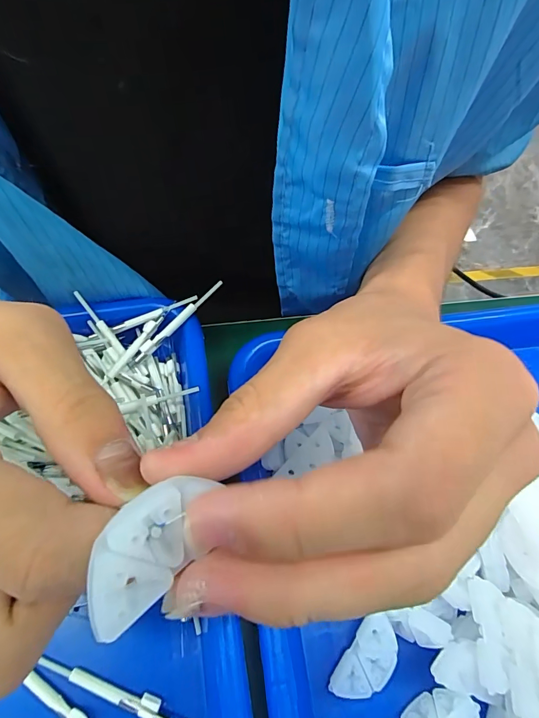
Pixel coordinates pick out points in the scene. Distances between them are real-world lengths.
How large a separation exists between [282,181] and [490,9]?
0.303 ft

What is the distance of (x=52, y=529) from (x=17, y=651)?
0.035 meters

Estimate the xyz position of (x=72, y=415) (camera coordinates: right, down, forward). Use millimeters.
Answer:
(-52, 15, 102)

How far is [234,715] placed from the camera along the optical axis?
152mm

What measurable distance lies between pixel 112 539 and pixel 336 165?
13.6cm

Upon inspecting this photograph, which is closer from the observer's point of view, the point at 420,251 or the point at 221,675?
the point at 221,675

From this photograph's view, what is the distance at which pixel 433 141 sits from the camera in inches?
6.93

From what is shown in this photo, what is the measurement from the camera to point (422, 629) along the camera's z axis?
0.173 meters

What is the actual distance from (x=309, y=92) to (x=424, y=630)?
0.220 meters

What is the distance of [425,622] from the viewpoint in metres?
0.175

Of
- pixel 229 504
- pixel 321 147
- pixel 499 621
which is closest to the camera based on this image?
pixel 229 504

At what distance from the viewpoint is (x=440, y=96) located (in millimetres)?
161

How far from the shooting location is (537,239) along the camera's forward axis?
1.289 meters

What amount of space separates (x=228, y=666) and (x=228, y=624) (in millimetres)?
14

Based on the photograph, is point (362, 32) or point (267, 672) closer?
point (362, 32)

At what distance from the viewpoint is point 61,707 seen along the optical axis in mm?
165

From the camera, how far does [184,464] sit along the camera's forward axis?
0.093 meters

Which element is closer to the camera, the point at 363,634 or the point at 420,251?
the point at 363,634

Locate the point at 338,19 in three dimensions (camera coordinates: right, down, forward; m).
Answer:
(0.020, -0.096, 0.110)

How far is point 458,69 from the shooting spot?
0.154 meters

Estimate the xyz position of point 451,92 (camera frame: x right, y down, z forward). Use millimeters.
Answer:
(75, -110, 160)

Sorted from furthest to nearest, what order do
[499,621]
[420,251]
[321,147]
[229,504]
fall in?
1. [420,251]
2. [499,621]
3. [321,147]
4. [229,504]

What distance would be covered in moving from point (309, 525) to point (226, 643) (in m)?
0.126
